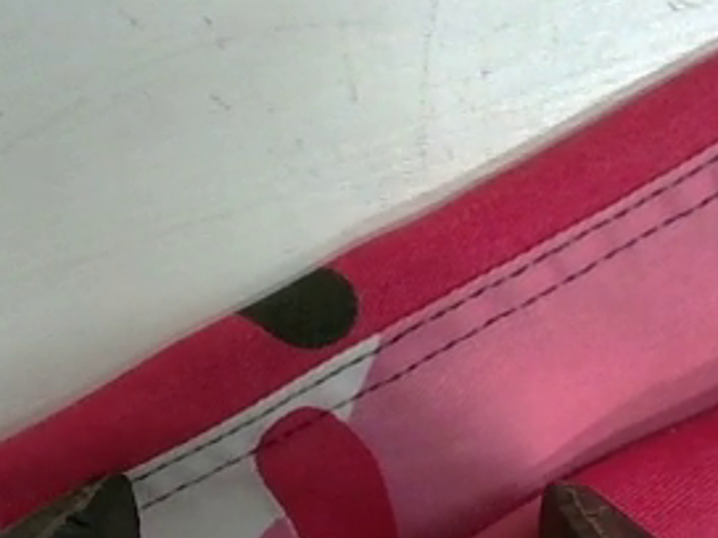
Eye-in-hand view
> Distance of the surface at (294, 265) relative to the surface at (151, 473)?
A) 0.036 meters B) 0.005 meters C) 0.019 meters D) 0.010 meters
A)
> distance camera the surface at (341, 191)
A) 0.084 meters B) 0.145 meters
B)
> How much distance separates the camera from the surface at (22, 183)?
A) 0.139 meters B) 0.282 meters C) 0.069 meters D) 0.571 meters
A)
> depth of the surface at (167, 196)
A) 0.289 meters B) 0.142 meters
B)
